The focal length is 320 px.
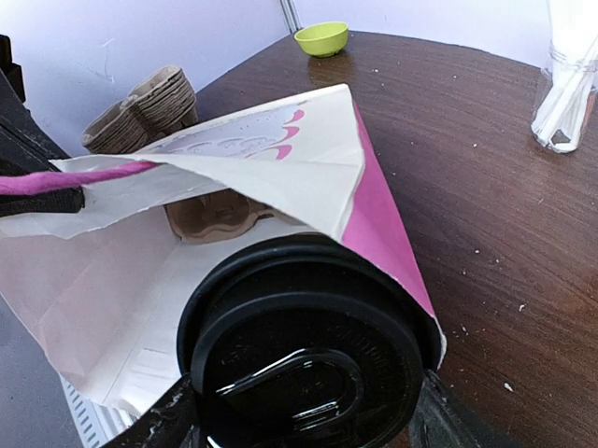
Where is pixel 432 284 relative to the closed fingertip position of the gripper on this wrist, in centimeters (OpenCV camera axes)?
(10.9, -0.1, 16.3)

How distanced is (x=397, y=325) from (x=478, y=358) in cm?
18.9

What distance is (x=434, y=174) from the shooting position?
1.078ft

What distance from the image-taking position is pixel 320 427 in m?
0.081

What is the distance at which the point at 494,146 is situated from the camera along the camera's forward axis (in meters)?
0.330

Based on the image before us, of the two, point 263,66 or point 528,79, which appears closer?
point 528,79

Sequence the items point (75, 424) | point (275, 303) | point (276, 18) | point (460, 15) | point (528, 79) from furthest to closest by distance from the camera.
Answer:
point (276, 18), point (460, 15), point (528, 79), point (75, 424), point (275, 303)

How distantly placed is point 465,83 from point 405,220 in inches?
11.49

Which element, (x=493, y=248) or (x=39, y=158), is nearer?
(x=39, y=158)

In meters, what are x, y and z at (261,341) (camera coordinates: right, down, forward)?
(-0.011, 0.032, 0.079)

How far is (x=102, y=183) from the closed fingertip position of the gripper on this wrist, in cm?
10.6

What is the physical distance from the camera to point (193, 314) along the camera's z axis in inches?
3.54

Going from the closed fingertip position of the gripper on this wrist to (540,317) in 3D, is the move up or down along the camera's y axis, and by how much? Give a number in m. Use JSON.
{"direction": "down", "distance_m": 0.025}

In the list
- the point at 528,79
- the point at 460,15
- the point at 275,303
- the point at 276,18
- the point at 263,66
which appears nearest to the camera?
the point at 275,303

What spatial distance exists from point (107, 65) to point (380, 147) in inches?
23.12

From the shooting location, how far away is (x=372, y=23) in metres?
0.632

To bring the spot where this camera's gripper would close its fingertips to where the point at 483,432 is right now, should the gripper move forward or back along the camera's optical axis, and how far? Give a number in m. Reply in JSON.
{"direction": "back", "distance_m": 0.040}

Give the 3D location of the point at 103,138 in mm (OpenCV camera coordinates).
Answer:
(-319, -132, 424)

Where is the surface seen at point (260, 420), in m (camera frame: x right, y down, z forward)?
(-0.013, 0.061, 0.084)

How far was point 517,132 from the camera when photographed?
33.4 centimetres

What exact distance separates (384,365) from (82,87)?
726 mm

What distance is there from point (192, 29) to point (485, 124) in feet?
2.158

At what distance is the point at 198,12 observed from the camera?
61.4cm

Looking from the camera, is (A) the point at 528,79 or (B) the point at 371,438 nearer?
(B) the point at 371,438

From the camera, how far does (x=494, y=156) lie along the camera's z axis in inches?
12.62

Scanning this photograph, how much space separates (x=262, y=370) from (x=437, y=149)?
34.3cm

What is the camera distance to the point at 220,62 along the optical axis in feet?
2.368
